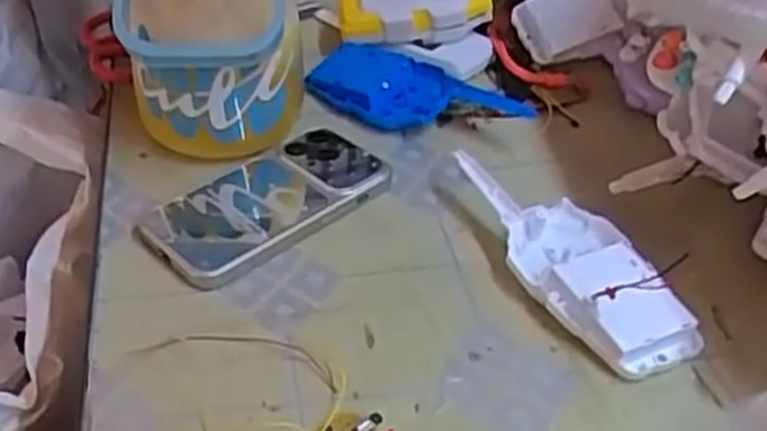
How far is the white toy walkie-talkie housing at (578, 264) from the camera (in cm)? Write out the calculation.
Edge pixels: (456, 150), (681, 363)
Real span ~ 16.6 cm
Apparent span = sqrt((681 - 456)**2 + (363 - 150)**2) = 310 px
Focal length ~ 880 px
Distance = focal length * real span / apparent span = 880 * 16.6 / 310 = 47.1 cm
